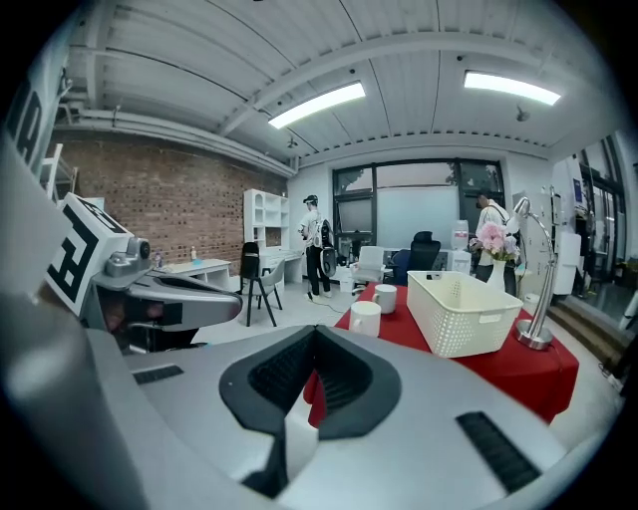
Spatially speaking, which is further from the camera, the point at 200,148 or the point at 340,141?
the point at 340,141

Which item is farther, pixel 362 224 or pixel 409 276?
pixel 362 224

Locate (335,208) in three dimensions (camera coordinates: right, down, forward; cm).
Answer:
(36.3, -98.7, 335.3)

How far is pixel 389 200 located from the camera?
2.815 m

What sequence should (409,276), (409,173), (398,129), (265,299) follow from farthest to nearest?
(409,173) → (398,129) → (265,299) → (409,276)

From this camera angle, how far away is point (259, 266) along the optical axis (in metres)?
2.471

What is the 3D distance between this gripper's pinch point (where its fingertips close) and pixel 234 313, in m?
0.081

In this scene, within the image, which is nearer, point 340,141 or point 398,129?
point 398,129

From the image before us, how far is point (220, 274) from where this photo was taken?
1946 mm

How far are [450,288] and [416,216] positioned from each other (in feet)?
8.500

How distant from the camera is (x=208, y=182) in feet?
6.493

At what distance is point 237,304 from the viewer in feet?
0.440

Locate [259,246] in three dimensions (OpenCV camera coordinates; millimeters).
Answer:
(-1171, -105, 2839)

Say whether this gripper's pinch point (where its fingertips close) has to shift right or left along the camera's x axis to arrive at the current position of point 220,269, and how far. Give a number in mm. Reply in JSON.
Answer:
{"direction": "left", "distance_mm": 1293}

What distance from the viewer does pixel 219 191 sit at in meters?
2.163

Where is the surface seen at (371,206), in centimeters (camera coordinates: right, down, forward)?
(108.1, -94.5, 298.8)

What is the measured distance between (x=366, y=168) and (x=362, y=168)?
0.089 m

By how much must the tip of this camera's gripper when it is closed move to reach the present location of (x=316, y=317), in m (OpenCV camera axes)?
(-0.032, 0.805, 1.776)

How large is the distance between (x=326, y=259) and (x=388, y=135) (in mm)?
2531

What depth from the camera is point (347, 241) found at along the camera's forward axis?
133.61 inches

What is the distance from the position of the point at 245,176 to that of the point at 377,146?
256.8cm

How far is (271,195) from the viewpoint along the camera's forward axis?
2.852 meters

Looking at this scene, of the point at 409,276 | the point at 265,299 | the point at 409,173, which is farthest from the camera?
the point at 409,173

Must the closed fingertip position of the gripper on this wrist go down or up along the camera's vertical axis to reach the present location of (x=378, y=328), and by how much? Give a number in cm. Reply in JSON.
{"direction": "down", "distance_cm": 15.5}

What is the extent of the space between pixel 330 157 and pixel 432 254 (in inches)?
104.73

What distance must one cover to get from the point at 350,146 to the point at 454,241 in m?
2.555

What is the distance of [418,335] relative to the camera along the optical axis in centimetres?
36.6
